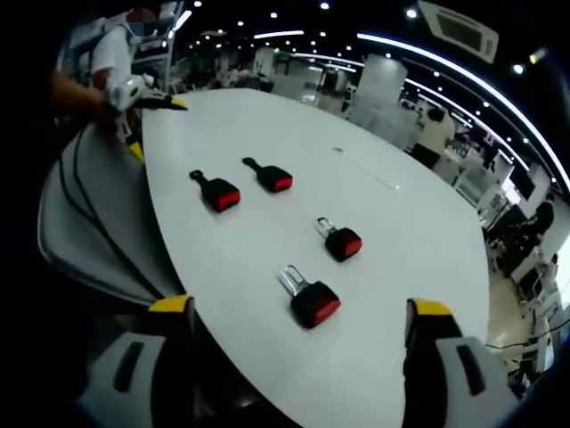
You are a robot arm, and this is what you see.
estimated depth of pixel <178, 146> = 46.8 centimeters
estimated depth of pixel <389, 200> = 47.7 centimeters
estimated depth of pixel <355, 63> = 382.3 centimeters
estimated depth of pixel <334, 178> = 48.5 centimeters
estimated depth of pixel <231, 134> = 59.0 centimeters
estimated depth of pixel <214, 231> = 28.4 centimeters
